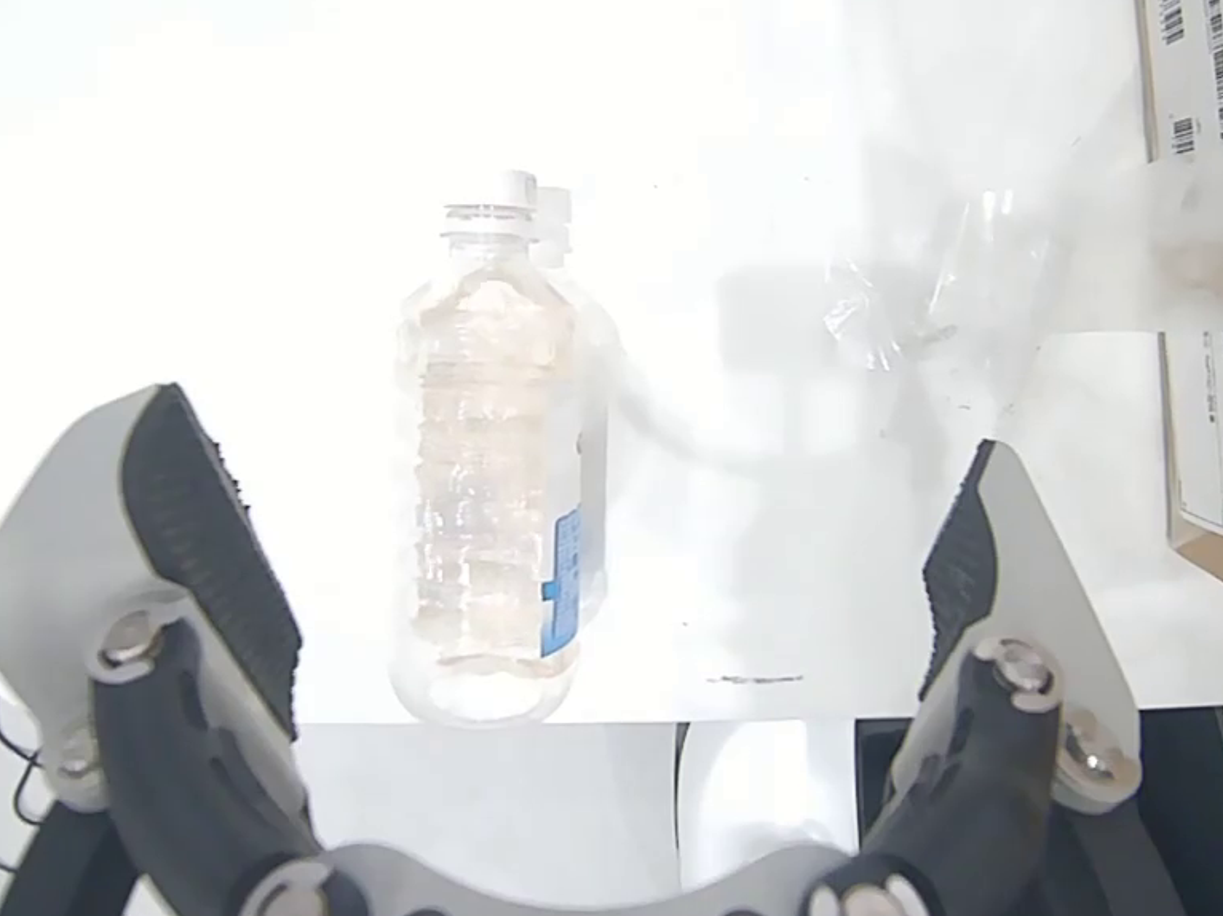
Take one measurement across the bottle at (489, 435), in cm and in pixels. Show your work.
Physical span ≈ 17.3 cm
Endpoints: (485, 724), (493, 178)
Span in the image = √((493 − 485)² + (724 − 178)²) = 546 px
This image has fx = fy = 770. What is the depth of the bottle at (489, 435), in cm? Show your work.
Depth = focal length × physical span ÷ span in the image = 770 × 17.3 ÷ 546 = 24.4 cm
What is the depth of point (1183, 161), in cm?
23.2
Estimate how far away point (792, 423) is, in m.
0.281
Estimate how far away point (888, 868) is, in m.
0.062
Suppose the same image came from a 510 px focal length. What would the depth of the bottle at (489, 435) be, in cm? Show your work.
Depth = focal length × physical span ÷ span in the image = 510 × 17.3 ÷ 546 = 16.2 cm
